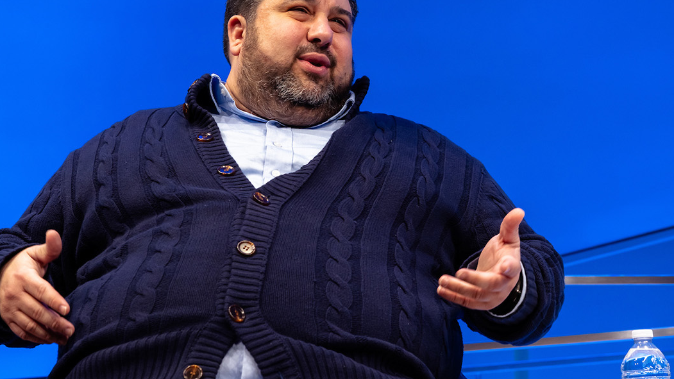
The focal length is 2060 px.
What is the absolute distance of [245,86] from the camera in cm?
358

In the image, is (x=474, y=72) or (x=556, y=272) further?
(x=474, y=72)

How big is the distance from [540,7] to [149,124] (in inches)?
108

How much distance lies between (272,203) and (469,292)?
0.44m

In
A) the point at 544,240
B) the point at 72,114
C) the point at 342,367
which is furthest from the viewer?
the point at 72,114

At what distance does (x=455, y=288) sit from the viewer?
259 centimetres

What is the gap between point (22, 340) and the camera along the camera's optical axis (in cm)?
293

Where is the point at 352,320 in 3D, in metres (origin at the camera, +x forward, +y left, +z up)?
(2.72, -0.02, -0.17)

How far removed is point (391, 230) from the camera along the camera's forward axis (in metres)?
3.01

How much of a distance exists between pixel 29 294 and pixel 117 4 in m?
3.17

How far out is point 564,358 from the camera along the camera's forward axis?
4.63 meters

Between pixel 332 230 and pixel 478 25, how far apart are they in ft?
10.2

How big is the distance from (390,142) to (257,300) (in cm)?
68

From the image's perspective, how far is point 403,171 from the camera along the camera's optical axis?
3155 mm

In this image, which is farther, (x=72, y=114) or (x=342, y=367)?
(x=72, y=114)

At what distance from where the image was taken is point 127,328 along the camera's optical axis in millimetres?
2701

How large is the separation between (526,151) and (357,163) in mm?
2739

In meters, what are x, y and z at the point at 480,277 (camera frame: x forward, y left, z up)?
(2.60, -0.18, -0.11)

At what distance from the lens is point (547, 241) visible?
3112mm

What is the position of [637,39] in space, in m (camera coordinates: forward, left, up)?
(5.82, -0.85, 0.42)

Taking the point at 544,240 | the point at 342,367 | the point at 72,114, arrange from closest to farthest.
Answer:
the point at 342,367, the point at 544,240, the point at 72,114

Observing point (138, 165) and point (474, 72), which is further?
point (474, 72)

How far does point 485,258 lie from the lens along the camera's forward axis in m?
2.77
